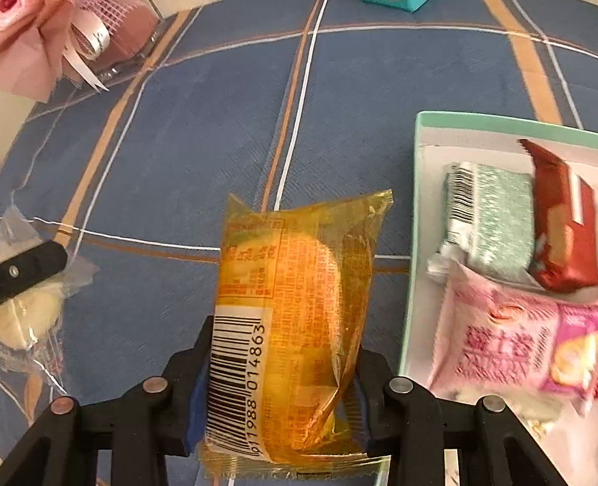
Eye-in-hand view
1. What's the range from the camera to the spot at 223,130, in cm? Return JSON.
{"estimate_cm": 24.7}
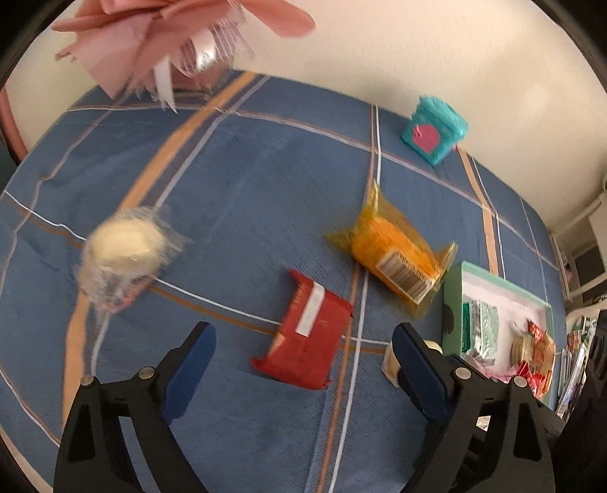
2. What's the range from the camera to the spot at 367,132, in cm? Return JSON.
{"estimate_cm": 28.0}
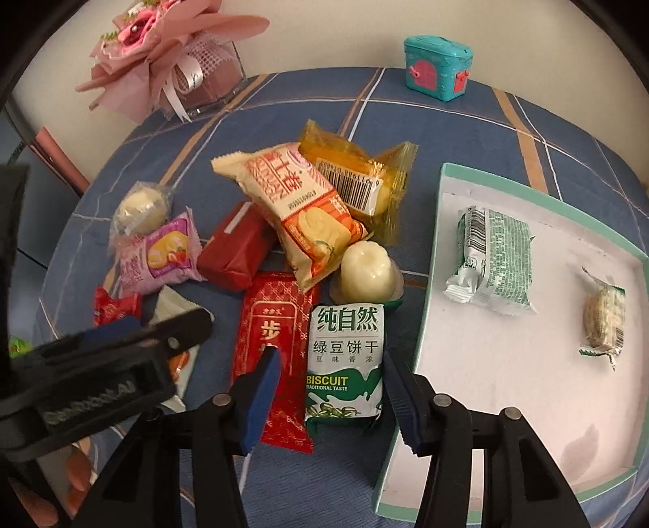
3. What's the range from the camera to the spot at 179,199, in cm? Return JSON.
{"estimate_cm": 22.8}
